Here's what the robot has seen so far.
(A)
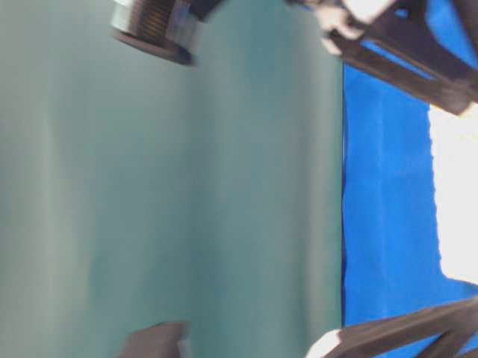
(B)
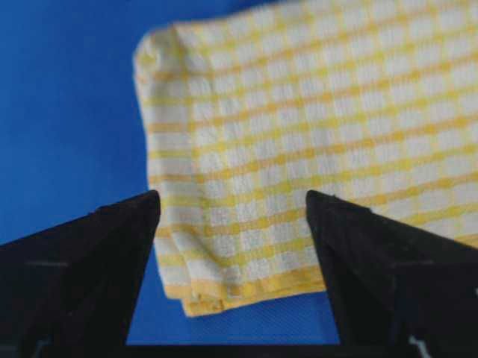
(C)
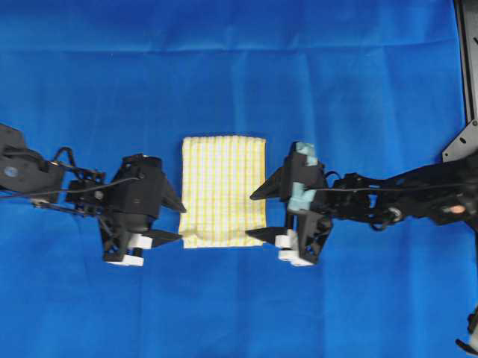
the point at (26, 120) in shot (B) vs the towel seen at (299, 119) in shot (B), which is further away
the point at (26, 120) in shot (B)
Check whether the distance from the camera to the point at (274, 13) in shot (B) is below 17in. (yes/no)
yes
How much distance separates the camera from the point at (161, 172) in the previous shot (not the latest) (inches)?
9.0in
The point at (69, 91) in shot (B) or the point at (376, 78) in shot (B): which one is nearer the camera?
the point at (376, 78) in shot (B)
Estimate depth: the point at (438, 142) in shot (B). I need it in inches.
8.4in
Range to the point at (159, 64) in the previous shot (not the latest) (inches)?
9.7in
